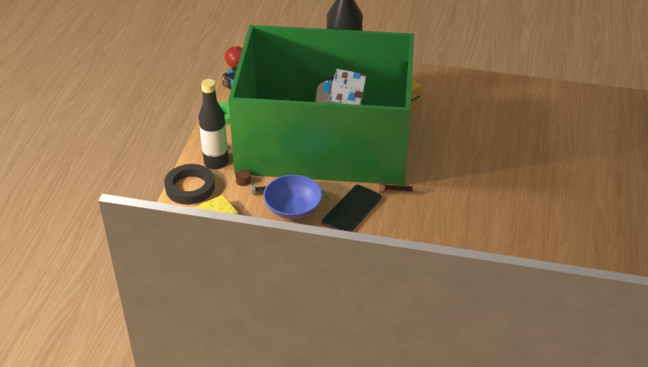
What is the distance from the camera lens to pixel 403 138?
2.111 meters

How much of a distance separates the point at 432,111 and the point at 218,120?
575mm

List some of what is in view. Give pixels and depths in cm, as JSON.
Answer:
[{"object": "bottle", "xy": [212, 128], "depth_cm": 216.5}, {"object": "bowl", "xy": [293, 196], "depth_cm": 217.1}]

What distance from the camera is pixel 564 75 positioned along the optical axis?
3597mm

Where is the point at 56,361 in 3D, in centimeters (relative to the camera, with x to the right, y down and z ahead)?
(-73.6, 48.9, 261.8)

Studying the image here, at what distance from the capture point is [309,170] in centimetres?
220.5

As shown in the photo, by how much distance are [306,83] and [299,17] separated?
1.562m

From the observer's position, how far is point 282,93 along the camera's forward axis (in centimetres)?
242.7

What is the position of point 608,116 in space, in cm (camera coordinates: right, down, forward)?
(71.7, -16.8, 239.3)

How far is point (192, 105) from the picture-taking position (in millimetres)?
3463

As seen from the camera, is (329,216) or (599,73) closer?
(329,216)

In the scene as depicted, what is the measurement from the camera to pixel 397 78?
2.360 m

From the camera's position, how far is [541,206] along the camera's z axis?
84.71 inches

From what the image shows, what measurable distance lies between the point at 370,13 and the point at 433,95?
5.050ft

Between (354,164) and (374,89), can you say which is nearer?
(354,164)

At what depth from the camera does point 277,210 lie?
2.133 meters

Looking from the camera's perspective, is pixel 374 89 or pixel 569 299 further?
pixel 374 89

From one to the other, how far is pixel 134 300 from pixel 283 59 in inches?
27.94
